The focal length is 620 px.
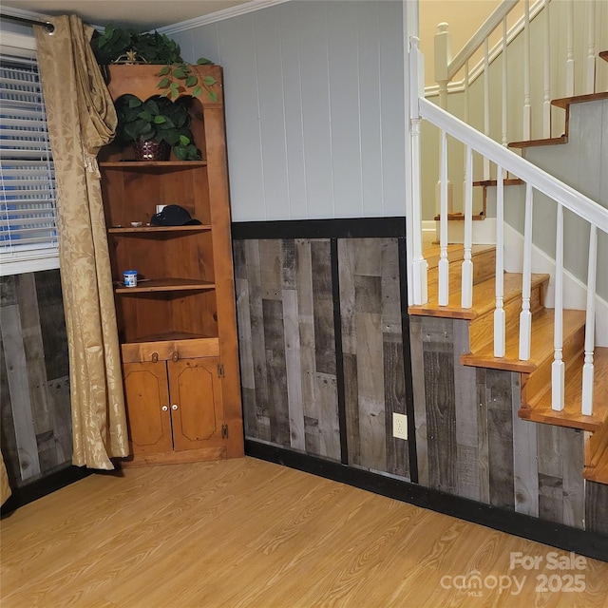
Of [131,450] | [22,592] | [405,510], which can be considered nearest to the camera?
[22,592]

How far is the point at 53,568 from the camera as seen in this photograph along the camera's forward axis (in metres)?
2.43

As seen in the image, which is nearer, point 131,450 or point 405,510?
point 405,510

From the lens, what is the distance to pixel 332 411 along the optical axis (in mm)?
3043

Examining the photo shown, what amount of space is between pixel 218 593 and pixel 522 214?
2371mm

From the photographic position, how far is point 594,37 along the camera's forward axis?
9.96ft

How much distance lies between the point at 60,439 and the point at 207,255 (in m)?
1.21

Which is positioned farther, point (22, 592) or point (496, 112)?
point (496, 112)

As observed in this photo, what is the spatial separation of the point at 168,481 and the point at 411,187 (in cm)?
186

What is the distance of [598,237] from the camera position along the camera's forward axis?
9.76ft

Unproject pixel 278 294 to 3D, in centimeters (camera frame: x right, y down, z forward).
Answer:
(-13, -5, 313)

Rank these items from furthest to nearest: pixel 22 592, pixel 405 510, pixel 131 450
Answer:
pixel 131 450 > pixel 405 510 > pixel 22 592

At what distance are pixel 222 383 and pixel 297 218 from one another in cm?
99

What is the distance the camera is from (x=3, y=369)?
9.33 ft

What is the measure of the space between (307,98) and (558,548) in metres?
2.18

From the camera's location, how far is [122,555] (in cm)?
250

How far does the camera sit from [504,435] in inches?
98.5

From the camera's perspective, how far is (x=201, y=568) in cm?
239

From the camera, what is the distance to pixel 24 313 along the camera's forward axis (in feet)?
9.53

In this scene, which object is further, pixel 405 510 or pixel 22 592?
pixel 405 510

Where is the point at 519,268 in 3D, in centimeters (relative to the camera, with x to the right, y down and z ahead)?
(117, -19, 338)

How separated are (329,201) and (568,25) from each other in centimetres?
154

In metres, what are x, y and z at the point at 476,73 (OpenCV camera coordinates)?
(1.02, -1.37, 3.68)
